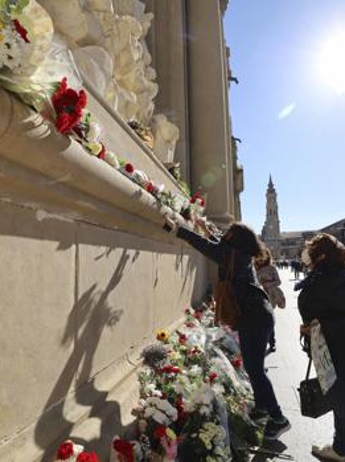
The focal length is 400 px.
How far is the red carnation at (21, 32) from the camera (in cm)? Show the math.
Opposite edges: (13, 19), (30, 42)
Actual span ≈ 9.6 cm
Span in pixels = √((30 − 13)² + (42 − 19)²) = 29 px
Distance = focal length × actual span ÷ span in pixels = 400 × 9.6 ÷ 29 = 132.4 cm
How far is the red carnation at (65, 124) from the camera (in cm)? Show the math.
Opposite edges: (57, 115), (78, 123)
Actual span ≈ 9.8 cm
Span in pixels = √((78 − 57)² + (123 − 115)²) = 22 px
Distance = focal length × actual span ÷ span in pixels = 400 × 9.8 ÷ 22 = 178.2 cm
